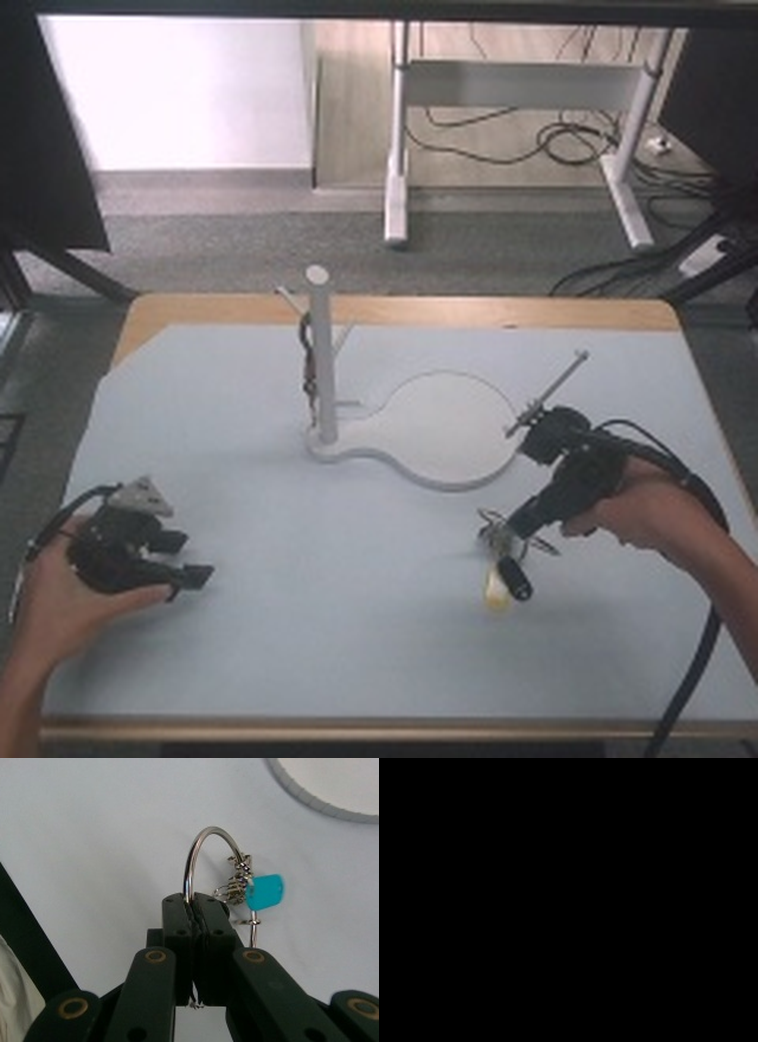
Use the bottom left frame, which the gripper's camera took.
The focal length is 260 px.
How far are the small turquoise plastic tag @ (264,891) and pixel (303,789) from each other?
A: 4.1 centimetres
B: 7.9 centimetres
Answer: B
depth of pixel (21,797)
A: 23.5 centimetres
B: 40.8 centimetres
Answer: A
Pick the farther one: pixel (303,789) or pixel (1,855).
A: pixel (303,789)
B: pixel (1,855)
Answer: B
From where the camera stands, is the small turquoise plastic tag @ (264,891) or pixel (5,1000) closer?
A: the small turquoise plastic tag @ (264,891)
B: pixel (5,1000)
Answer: A
